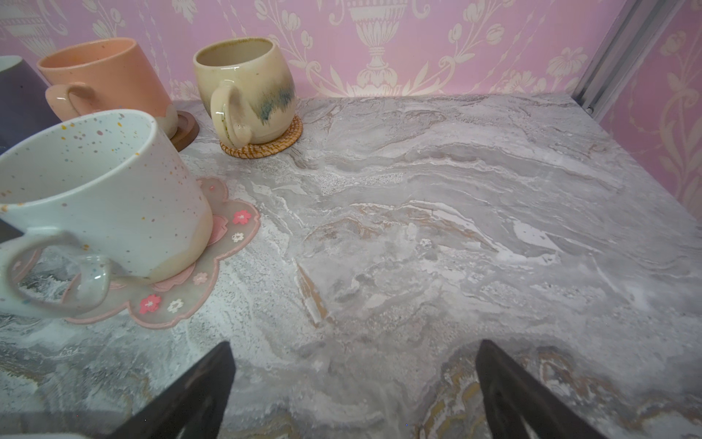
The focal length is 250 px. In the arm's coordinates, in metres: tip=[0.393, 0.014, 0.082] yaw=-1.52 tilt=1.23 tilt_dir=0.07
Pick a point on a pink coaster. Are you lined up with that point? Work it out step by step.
Pink coaster: pixel (212, 273)
Spot straight below the gripper: (357, 394)
Offset right in the picture ≈ -0.117 m
Offset up in the picture ≈ 0.080 m
Picture right, in the arm's axes = (cos(yaw), sin(yaw)) = (cos(-1.52), sin(-1.52)) = (0.051, -0.999)
Picture up, in the arm's axes = (-sin(yaw), cos(yaw)) = (0.999, 0.051)
Move = offset right × picture right + offset up × picture up = -0.117 × (0.051, -0.999) + 0.080 × (0.999, 0.051) = (0.074, 0.121) m
Target = tip + move = (0.393, 0.014) + (0.074, 0.121) = (0.467, 0.135) m
Length of the move = √(0.074² + 0.121²) = 0.142 m
Lined up (within 0.02 m)? 0.142 ≥ 0.02, so no
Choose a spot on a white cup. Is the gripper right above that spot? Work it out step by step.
White cup: pixel (102, 190)
Spot straight below the gripper: (357, 394)
Offset right in the picture ≈ -0.130 m
Offset up in the picture ≈ 0.073 m
Picture right, in the arm's axes = (cos(yaw), sin(yaw)) = (cos(-1.52), sin(-1.52)) = (0.051, -0.999)
Picture up, in the arm's axes = (-sin(yaw), cos(yaw)) = (0.999, 0.051)
Move = offset right × picture right + offset up × picture up = -0.130 × (0.051, -0.999) + 0.073 × (0.999, 0.051) = (0.066, 0.134) m
Target = tip + move = (0.393, 0.014) + (0.066, 0.134) = (0.459, 0.148) m
Length of the move = √(0.066² + 0.134²) = 0.149 m
Lined up (within 0.02 m)? 0.149 ≥ 0.02, so no
